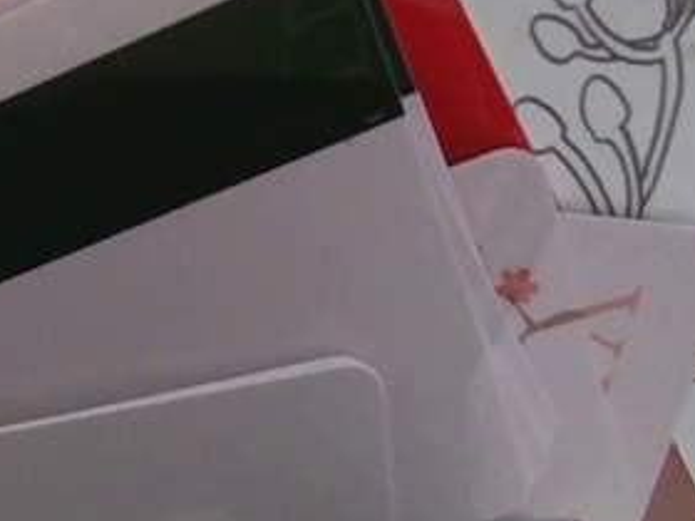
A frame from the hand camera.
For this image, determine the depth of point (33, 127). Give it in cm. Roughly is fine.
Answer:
8 cm
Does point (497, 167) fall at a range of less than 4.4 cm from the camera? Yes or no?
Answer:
No
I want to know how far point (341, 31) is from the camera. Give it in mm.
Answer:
78 mm
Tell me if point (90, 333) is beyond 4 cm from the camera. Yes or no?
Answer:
Yes
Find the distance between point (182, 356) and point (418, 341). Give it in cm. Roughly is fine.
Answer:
2 cm
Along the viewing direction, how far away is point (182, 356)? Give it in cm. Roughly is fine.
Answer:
9 cm
